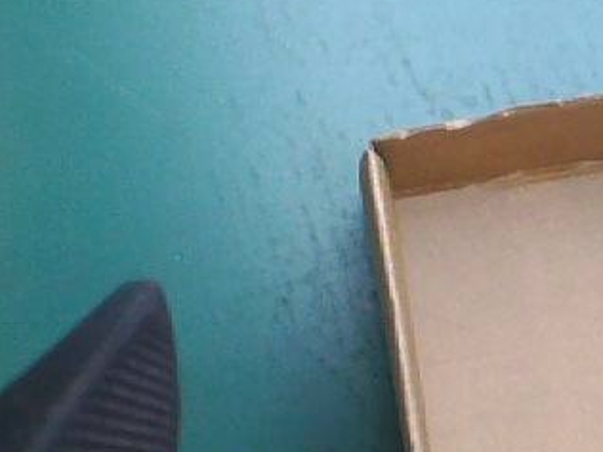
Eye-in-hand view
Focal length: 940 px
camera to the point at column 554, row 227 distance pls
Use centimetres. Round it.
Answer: 38 centimetres.
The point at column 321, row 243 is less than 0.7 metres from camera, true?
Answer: Yes.
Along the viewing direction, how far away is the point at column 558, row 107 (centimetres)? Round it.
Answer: 30 centimetres.
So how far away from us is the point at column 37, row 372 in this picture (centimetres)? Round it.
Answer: 10 centimetres.
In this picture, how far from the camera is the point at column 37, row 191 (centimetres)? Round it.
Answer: 40 centimetres.
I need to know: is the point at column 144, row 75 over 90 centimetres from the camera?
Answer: No.
